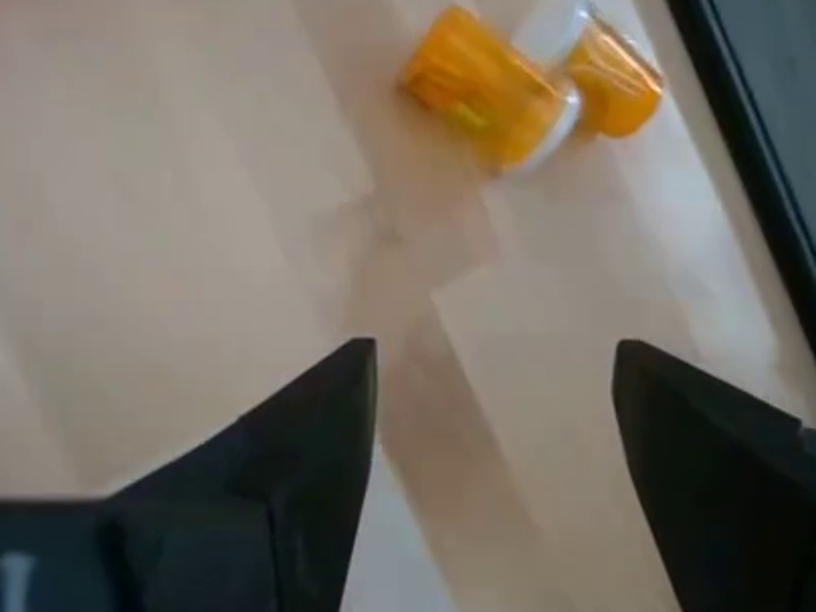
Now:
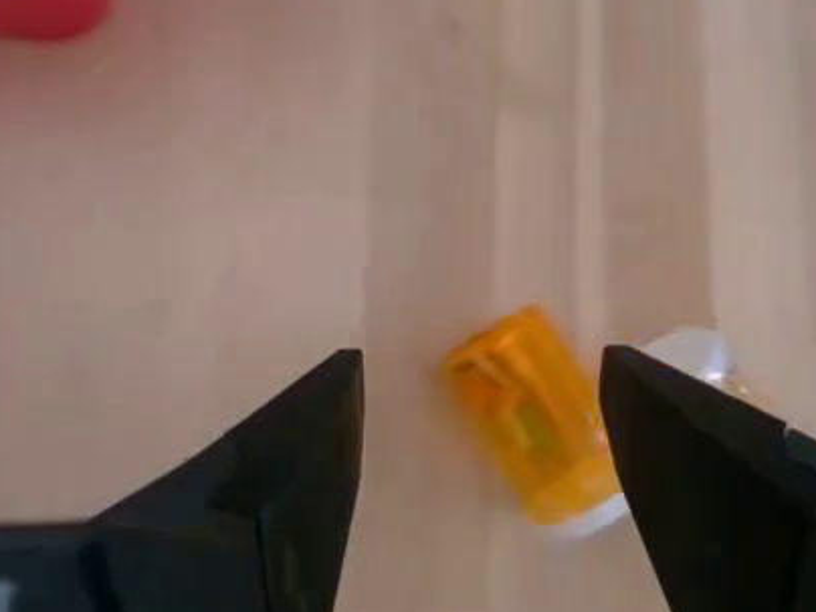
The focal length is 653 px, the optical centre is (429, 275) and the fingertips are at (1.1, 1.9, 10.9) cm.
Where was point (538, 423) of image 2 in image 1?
[482, 107]
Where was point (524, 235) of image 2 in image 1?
out of view
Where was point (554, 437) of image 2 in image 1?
[494, 112]
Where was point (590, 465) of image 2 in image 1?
[524, 122]
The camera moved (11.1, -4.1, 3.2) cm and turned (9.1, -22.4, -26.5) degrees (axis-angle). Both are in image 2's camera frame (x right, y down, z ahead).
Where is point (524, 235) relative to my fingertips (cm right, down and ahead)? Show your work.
Match in image 1: out of view, so can't triangulate
Estimated depth ≈ 23.9 cm
Right of the camera = (x − centre x) × depth / focal length = (524 − 429) × 23.9 / 653 = 3.5 cm
Down from the camera = (y − centre y) × depth / focal length = (235 − 275) × 23.9 / 653 = -1.5 cm
Offset = (right, down, depth) − fingertips = (3.5, -1.5, 23.9) − (1.1, 1.9, 10.9) = (2.4, -3.4, 13.0) cm
Between the fingers? no
